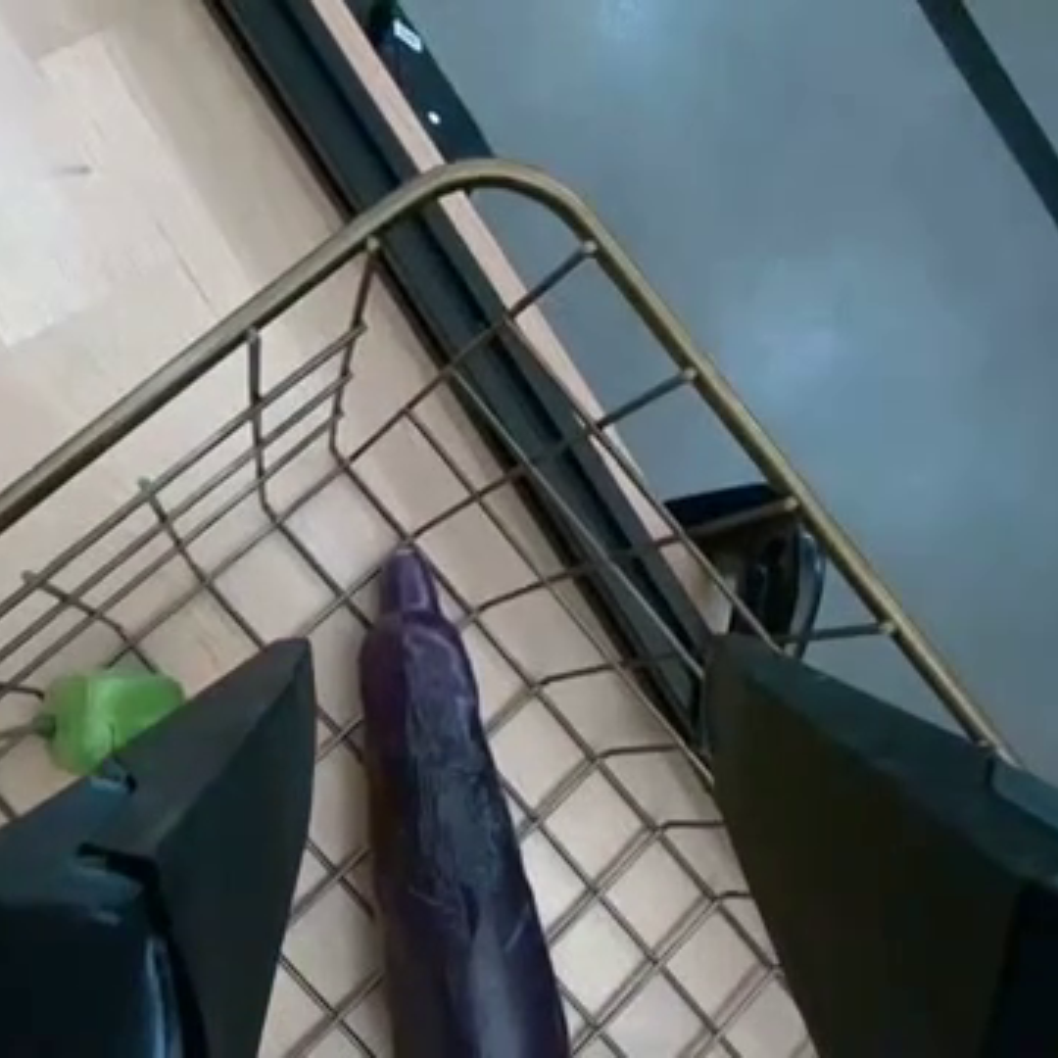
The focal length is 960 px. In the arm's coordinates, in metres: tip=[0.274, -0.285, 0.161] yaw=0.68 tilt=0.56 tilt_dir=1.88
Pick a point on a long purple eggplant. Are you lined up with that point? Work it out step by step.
Long purple eggplant: at (471, 980)
Spot straight below the gripper: (311, 689)
Gap right in the image ≈ 0.035 m
Gap up in the image ≈ -0.070 m
Image right, in the arm's axes = (cos(yaw), sin(yaw)) = (cos(0.68), sin(0.68)) = (0.778, 0.629)
Image up, in the arm's axes = (-sin(yaw), cos(yaw)) = (-0.629, 0.778)
Move = gap right × image right + gap up × image up = 0.035 × (0.778, 0.629) + (-0.070) × (-0.629, 0.778) = (0.071, -0.032) m
Goal = tip + move = (0.274, -0.285) + (0.071, -0.032) = (0.345, -0.317) m
Distance to move = √(0.071² + (-0.032)²) = 0.078 m
Lined up (within 0.02 m)? 0.078 ≥ 0.02, so no
